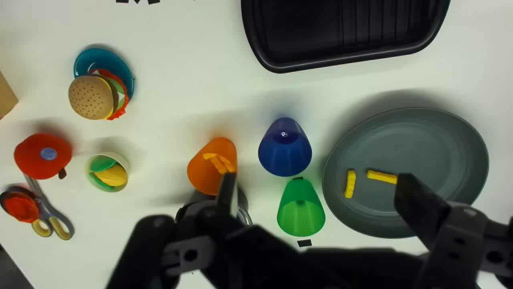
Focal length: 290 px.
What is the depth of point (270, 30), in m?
0.415
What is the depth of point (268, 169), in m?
0.443
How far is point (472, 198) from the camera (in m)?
0.493
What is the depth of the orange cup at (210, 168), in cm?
46.7
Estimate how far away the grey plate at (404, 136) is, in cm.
45.5
